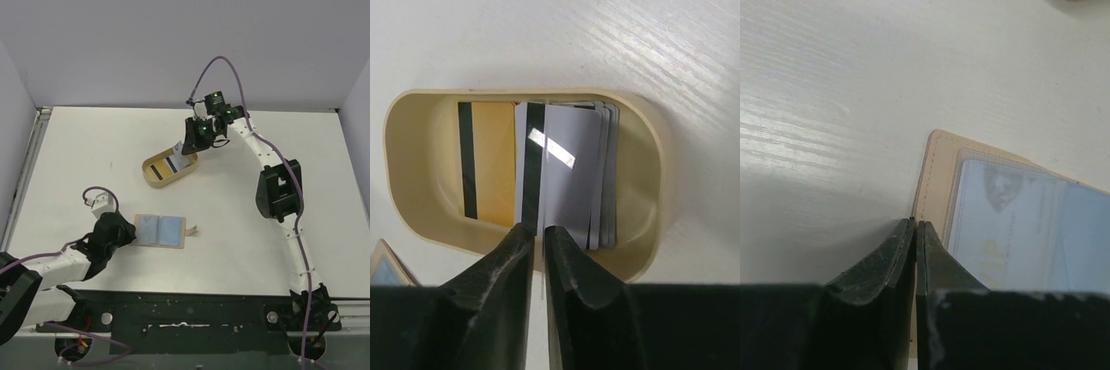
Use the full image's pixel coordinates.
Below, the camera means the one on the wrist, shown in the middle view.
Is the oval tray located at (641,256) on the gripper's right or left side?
right
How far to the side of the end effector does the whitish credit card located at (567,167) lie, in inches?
right by 0.6
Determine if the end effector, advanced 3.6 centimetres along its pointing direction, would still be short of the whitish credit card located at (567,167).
yes
